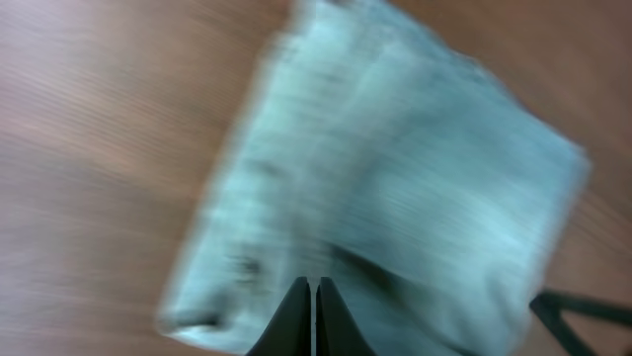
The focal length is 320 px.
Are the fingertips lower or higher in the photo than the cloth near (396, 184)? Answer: Lower.
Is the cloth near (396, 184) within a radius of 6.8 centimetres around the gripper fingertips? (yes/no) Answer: No.
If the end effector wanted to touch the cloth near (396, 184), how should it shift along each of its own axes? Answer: Right by 5.7 centimetres, down by 3.3 centimetres, forward by 13.4 centimetres.
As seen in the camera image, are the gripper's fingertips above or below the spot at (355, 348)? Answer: Above.
